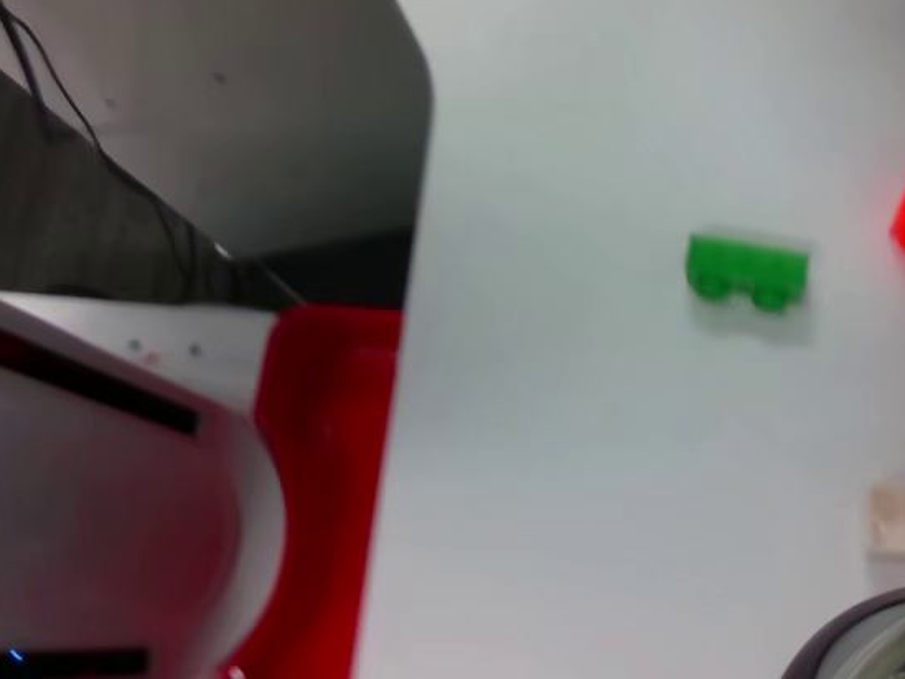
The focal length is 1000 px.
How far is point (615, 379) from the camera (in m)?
0.28
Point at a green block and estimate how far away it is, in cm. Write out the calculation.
Location: (769, 274)
Opposite edges: (685, 263), (805, 284)
Size in pixels = √((805 - 685)² + (284 - 263)²) = 122 px
Physical size ≈ 3.2 cm
Distance = focal length · physical size / size in pixels = 1000 · 3.2 / 122 = 26.2 cm
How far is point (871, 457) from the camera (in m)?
0.26
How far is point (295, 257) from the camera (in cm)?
110.5
